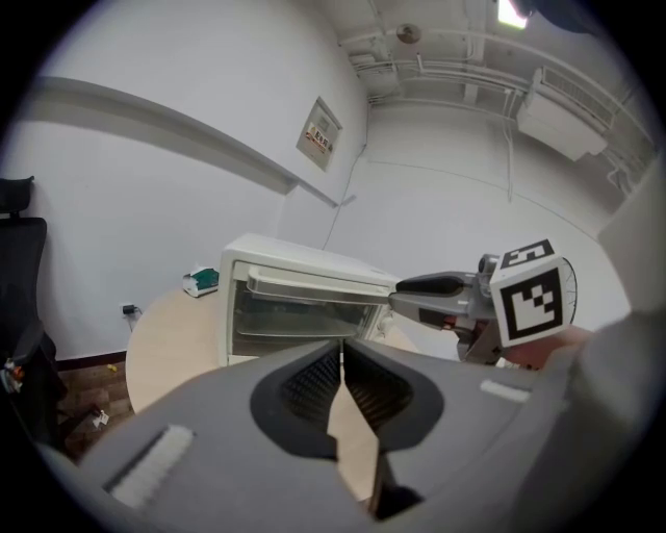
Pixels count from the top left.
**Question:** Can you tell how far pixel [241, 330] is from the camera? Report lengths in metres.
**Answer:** 0.288 metres.

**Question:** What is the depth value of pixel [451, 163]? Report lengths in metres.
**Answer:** 1.260 metres.

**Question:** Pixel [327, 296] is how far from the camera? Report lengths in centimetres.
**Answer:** 25.0 centimetres.

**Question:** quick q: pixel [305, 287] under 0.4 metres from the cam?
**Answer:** Yes.

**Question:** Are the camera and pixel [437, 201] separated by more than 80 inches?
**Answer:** No.

